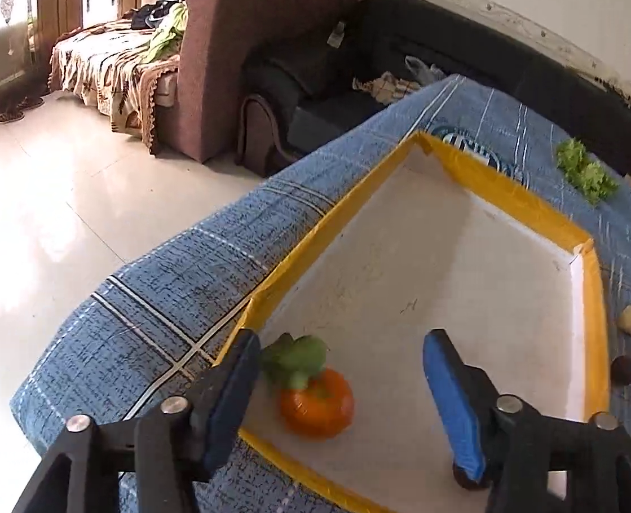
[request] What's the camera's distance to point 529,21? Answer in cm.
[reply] 110.9 cm
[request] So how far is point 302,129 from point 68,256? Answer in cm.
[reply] 98.3 cm
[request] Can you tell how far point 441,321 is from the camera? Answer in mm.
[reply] 225 mm
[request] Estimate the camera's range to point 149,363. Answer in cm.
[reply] 16.0 cm
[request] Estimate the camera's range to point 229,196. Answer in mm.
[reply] 1356 mm
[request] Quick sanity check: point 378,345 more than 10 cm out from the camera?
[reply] Yes
